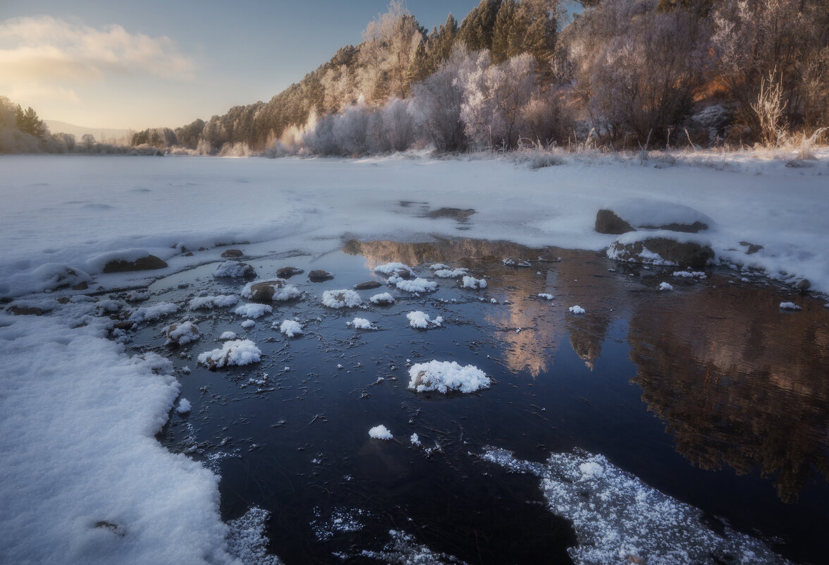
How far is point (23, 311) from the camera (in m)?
4.12
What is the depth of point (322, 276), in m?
5.60
